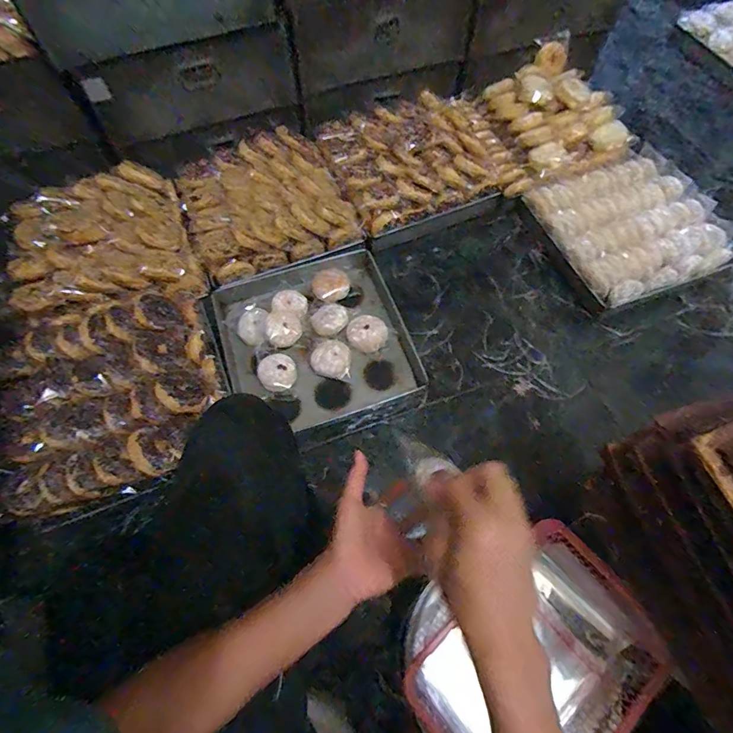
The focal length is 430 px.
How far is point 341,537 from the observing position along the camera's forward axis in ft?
1.293

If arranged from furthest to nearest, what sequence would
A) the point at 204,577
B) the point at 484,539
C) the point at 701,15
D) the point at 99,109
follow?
the point at 701,15 → the point at 99,109 → the point at 204,577 → the point at 484,539

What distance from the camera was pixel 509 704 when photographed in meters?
0.256

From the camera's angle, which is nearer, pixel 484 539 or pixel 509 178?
pixel 484 539

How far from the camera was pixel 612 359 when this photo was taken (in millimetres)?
1023

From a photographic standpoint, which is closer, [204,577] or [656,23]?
[204,577]

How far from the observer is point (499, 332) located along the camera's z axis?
106.3 centimetres

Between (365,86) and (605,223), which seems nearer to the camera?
(605,223)

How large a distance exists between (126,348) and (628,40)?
6.495ft

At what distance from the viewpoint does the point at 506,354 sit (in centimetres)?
103.3

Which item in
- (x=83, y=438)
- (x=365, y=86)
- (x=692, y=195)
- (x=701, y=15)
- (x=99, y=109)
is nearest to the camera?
(x=83, y=438)

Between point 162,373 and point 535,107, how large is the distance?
1.171m

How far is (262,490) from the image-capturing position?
3.114 ft

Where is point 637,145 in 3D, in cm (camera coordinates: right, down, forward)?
(76.7, -62.5, 120.6)

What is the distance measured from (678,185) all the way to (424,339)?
2.737 feet

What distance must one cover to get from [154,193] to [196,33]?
378 millimetres

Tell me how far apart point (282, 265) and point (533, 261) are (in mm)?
673

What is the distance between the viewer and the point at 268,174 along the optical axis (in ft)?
3.555

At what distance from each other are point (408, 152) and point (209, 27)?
543mm

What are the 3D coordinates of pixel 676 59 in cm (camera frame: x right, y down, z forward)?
(111.2, -110.4, 153.0)

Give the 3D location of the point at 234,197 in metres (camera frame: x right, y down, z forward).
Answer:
(-0.330, -0.423, 1.066)

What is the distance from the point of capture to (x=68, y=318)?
970 mm

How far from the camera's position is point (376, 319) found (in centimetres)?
102.8
